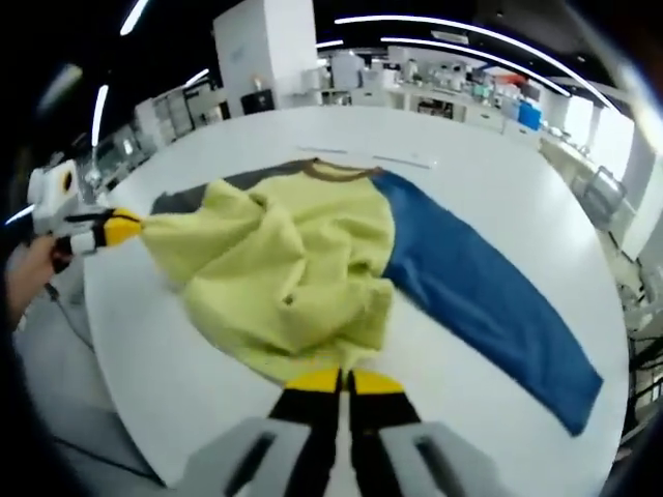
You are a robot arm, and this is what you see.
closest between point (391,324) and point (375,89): point (391,324)
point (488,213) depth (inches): 10
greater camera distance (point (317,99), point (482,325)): point (317,99)
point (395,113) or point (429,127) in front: point (429,127)
